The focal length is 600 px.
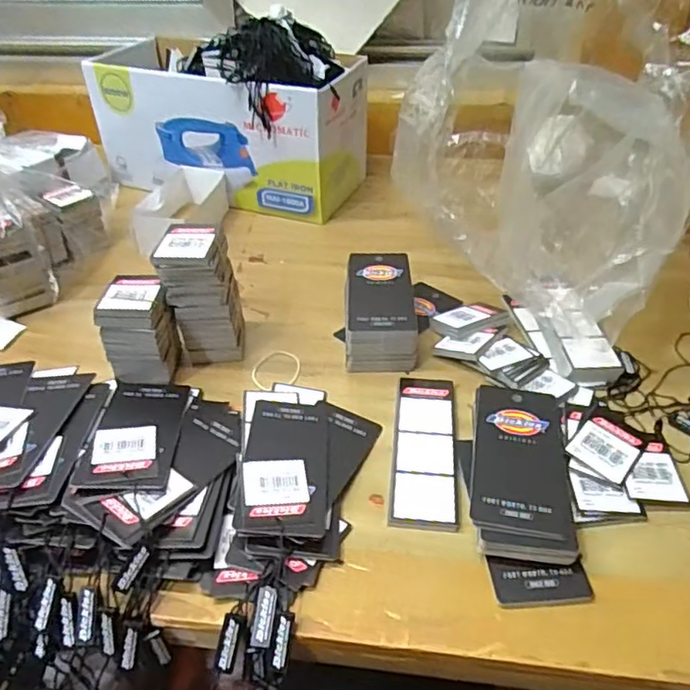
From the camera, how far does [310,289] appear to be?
1.754ft

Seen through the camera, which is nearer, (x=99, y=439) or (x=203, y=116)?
(x=99, y=439)

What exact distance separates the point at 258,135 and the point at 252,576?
1.390 feet

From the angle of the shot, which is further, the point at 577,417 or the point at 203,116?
the point at 203,116

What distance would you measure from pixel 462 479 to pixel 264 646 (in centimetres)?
14.5

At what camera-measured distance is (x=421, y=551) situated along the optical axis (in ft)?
1.08

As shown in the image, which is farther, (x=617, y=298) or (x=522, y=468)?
(x=617, y=298)

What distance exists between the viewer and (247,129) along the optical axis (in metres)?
0.58

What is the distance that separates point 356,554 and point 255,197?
0.42m

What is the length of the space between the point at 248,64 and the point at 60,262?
0.25m

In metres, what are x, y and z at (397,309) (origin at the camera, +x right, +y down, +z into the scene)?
(0.039, -0.026, 0.446)

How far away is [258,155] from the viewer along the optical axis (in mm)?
599

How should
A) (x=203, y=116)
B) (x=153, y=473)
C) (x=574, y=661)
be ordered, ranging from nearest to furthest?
(x=574, y=661) < (x=153, y=473) < (x=203, y=116)

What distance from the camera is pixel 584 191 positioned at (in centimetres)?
54.3

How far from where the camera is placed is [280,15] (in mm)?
543

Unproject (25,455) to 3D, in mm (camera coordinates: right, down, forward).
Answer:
(-182, 63, 341)

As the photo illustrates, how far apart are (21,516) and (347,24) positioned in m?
0.64

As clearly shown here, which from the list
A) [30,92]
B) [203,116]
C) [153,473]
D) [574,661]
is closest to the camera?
[574,661]

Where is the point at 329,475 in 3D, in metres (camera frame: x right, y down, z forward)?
(-0.009, 0.078, 0.356)

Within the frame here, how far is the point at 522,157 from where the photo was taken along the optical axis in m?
0.56

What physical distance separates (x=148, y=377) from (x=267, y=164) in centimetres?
28.1

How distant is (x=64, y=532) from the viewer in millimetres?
314

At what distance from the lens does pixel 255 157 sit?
60.3 cm
